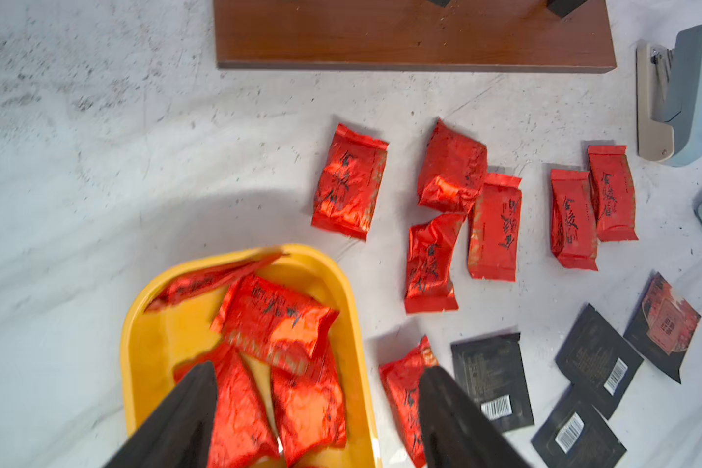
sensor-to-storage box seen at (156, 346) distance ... 0.265 metres
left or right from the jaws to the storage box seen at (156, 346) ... left
